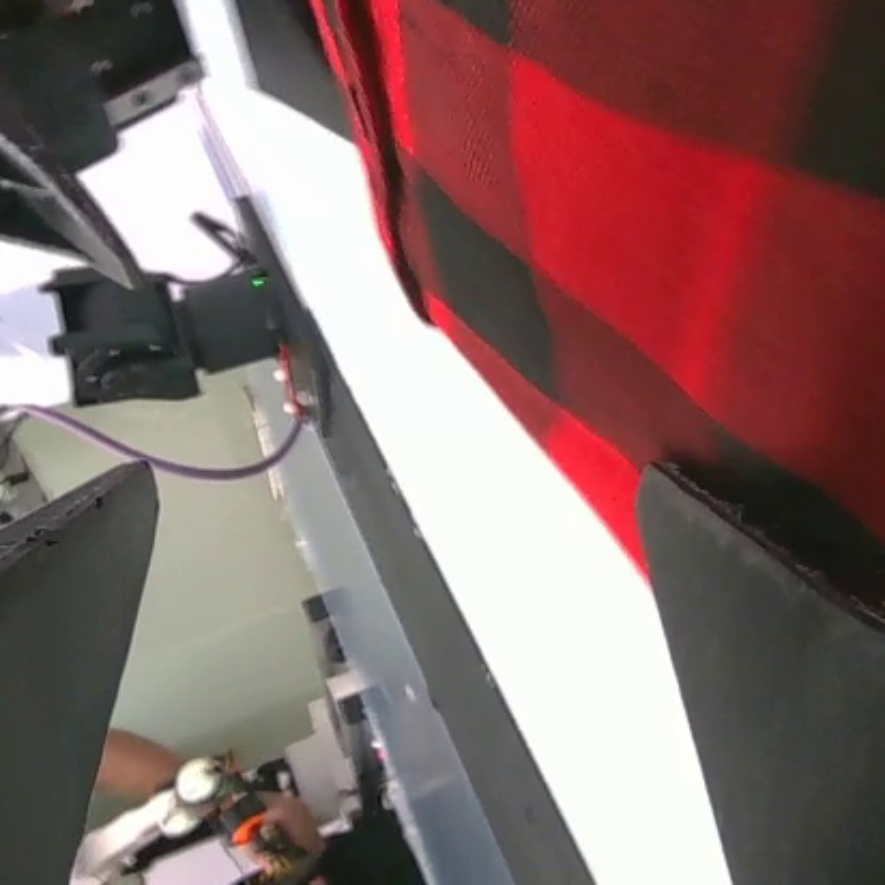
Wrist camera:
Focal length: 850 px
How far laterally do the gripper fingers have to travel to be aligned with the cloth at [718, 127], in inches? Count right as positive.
+1.5
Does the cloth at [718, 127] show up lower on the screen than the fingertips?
no
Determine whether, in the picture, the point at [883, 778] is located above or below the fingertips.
below
